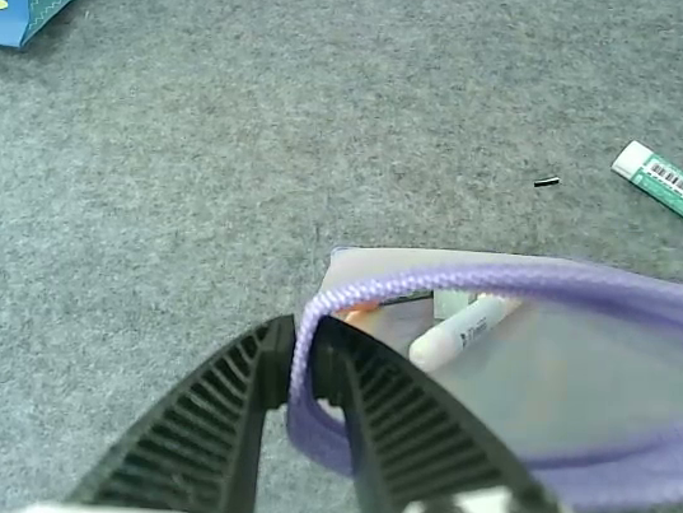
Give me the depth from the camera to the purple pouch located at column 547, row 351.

0.262 m

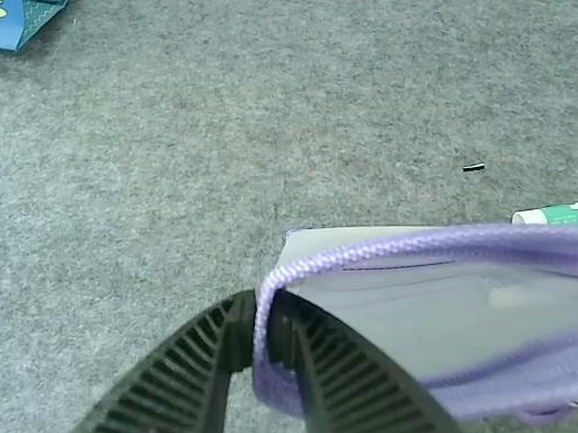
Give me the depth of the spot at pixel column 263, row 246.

0.275 m

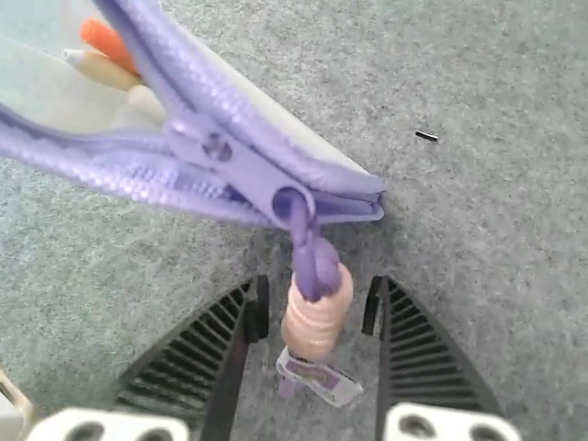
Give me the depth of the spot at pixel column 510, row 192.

0.259 m

